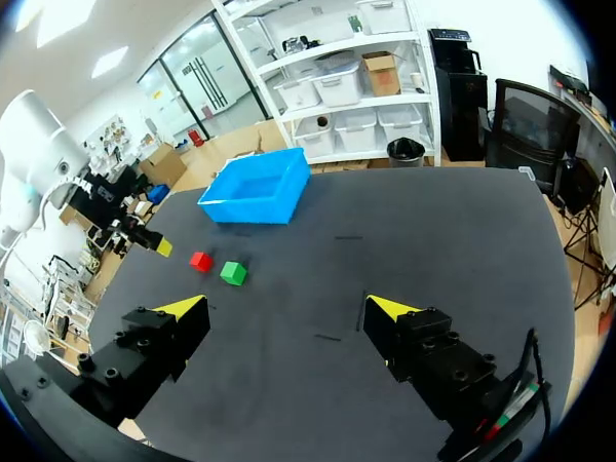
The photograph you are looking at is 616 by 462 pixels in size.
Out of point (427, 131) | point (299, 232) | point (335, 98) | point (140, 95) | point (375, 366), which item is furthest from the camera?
point (140, 95)

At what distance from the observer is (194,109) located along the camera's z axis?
329.1 cm

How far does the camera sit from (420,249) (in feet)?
0.936

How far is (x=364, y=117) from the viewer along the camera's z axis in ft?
4.462

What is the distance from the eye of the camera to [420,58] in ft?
3.379

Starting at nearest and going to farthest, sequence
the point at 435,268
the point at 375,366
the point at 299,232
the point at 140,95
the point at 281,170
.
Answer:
the point at 375,366 → the point at 435,268 → the point at 299,232 → the point at 281,170 → the point at 140,95

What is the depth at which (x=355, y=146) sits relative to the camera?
1.463m

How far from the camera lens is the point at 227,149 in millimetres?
2843

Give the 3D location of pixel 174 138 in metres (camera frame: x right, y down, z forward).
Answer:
(-3.012, -2.098, 3.910)

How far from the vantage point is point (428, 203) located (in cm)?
32.9

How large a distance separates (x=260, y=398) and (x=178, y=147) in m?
4.887

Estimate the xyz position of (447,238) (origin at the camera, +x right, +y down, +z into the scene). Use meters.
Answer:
(0.208, 0.013, 0.277)

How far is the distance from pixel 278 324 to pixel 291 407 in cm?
12.2

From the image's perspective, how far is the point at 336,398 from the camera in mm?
197

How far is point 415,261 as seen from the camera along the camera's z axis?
278mm

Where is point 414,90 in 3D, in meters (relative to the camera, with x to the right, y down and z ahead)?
(0.686, -0.870, 1.037)

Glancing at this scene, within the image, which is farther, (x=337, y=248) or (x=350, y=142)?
(x=350, y=142)

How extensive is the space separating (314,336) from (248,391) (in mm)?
124

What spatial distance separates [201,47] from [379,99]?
331.4 centimetres

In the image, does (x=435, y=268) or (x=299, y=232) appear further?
(x=299, y=232)

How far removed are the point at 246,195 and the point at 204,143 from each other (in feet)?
13.015

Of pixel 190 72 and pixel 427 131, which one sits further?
pixel 190 72

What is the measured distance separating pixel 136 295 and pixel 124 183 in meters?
0.374
